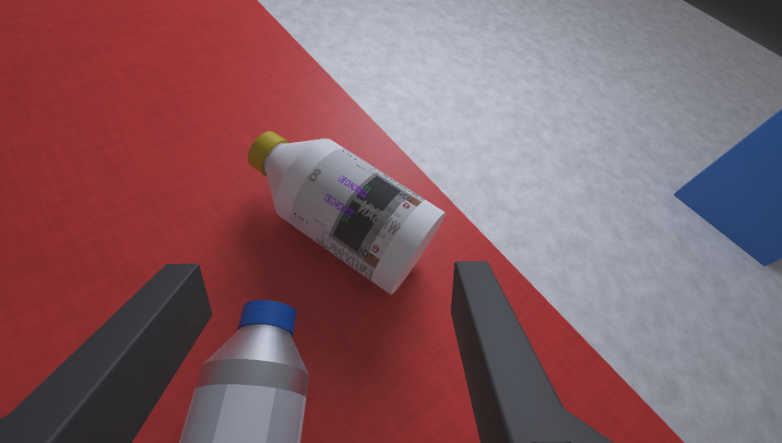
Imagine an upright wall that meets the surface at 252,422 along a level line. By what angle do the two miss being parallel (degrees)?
about 78°
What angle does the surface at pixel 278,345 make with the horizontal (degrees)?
about 43°
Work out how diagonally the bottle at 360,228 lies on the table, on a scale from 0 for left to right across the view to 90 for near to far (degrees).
about 33°
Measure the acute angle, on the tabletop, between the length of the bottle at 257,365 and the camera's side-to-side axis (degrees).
about 89°
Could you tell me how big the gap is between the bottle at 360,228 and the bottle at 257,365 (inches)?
about 1.8 inches
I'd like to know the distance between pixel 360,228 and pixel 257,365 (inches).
about 3.6 inches
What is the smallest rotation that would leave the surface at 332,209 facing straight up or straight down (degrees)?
about 44°
